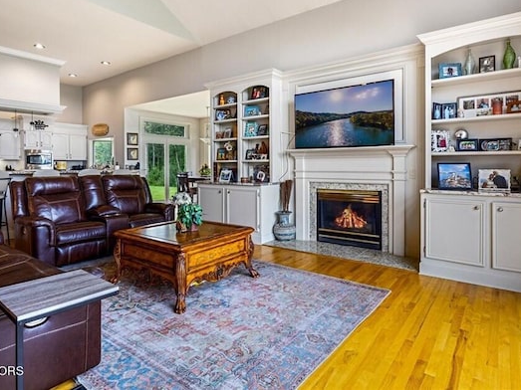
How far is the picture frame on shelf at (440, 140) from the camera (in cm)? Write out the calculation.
Edges: (440, 129), (440, 152)
Real size ≈ 25.0 cm
Apparent size = 152 - 129 = 23 px
Focal length ≈ 330 px
Distance from the camera = focal length × real size / apparent size = 330 × 25.0 / 23 = 358.7 cm
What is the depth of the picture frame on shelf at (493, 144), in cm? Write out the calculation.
Edges: (478, 145), (512, 144)
Real size ≈ 34.9 cm
Apparent size = √((512 - 478)² + (145 - 144)²) = 34 px
Distance from the camera = focal length × real size / apparent size = 330 × 34.9 / 34 = 338.7 cm
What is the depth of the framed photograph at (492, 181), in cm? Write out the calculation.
Edges: (477, 180), (510, 180)
Real size ≈ 33.1 cm
Apparent size = 510 - 477 = 33 px
Distance from the camera = focal length × real size / apparent size = 330 × 33.1 / 33 = 331.0 cm
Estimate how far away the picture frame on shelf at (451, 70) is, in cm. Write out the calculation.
Edges: (438, 71), (462, 69)
Real size ≈ 25.9 cm
Apparent size = √((462 - 438)² + (71 - 69)²) = 24 px
Distance from the camera = focal length × real size / apparent size = 330 × 25.9 / 24 = 356.1 cm
